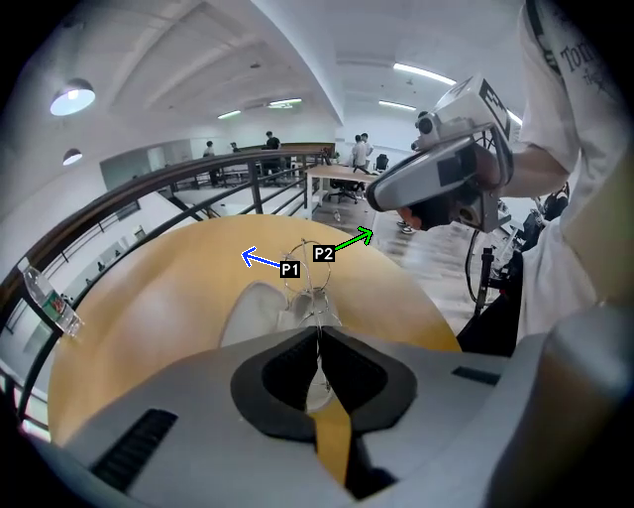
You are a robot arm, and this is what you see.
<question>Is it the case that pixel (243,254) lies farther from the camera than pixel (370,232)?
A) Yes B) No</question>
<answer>B</answer>
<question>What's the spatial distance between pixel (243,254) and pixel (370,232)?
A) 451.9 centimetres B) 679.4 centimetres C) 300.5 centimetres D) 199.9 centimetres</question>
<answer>D</answer>
